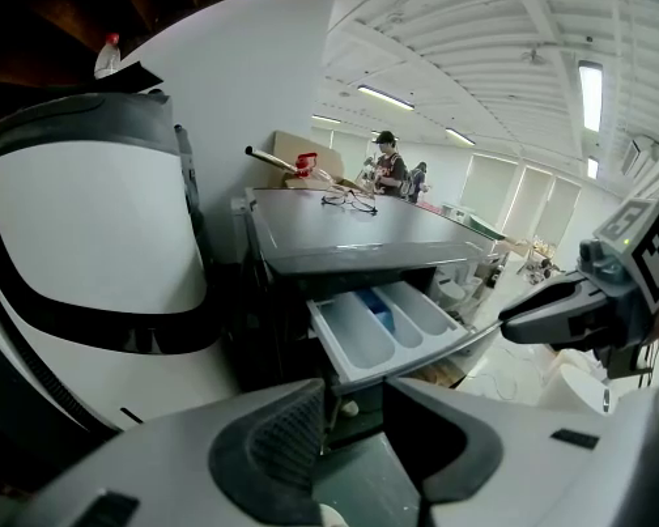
Where along the depth axis is pixel [385, 110], counting from the camera? Roughly is fine.
Answer:
412 cm
Which is farther out, pixel [358, 460] or pixel [186, 358]?
Answer:
pixel [358, 460]
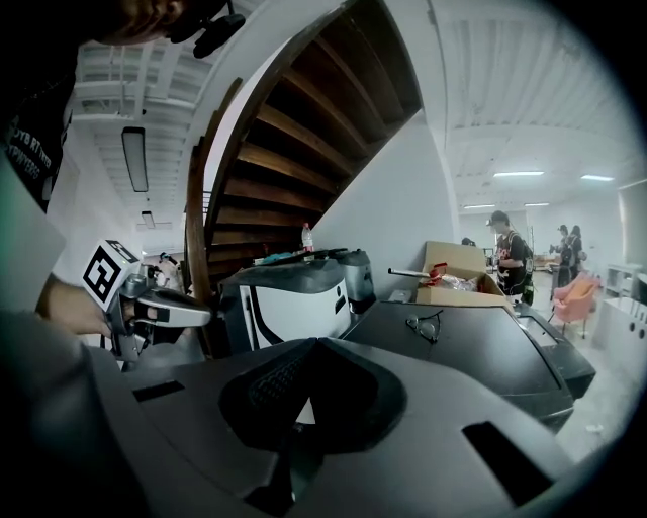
Where along the depth axis is the wooden staircase at pixel [292, 132], counting from the camera? Roughly is fine.
Answer:
86 cm
Which is farther out, pixel [223, 159] or pixel [188, 193]?
Answer:
pixel [188, 193]
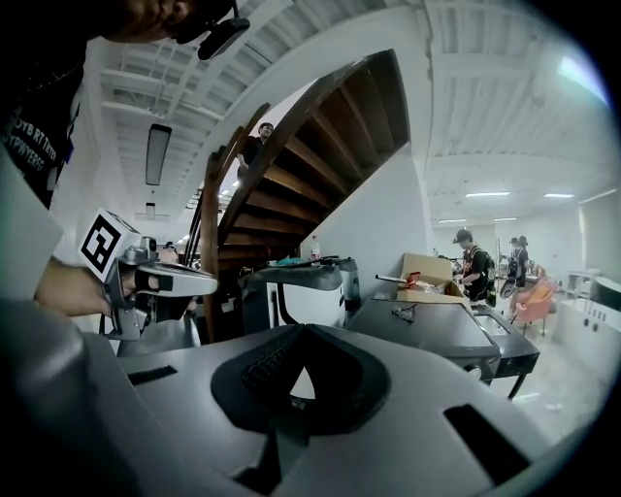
Where along the depth axis is pixel [417, 314], counting from the camera? Roughly is fine.
Answer:
60 cm
Which is farther out, pixel [214, 152] or pixel [427, 295]?
Answer:
pixel [214, 152]
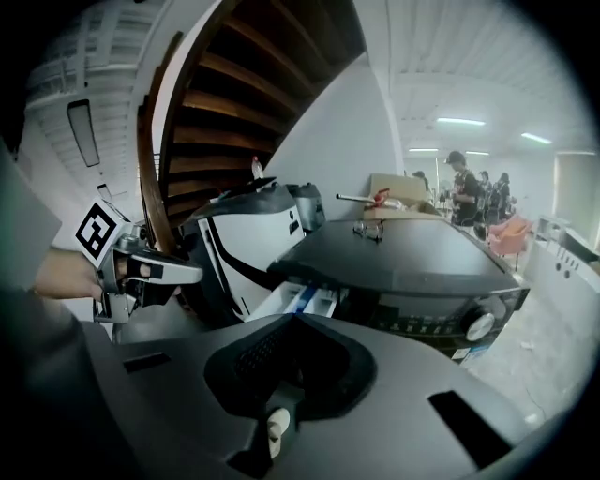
Where along the depth axis is the drawer at pixel [306, 301], counting from the camera? Roughly is fine.
Answer:
31 cm
Which is farther out, pixel [335, 124] or pixel [262, 211]?
Answer:
pixel [335, 124]
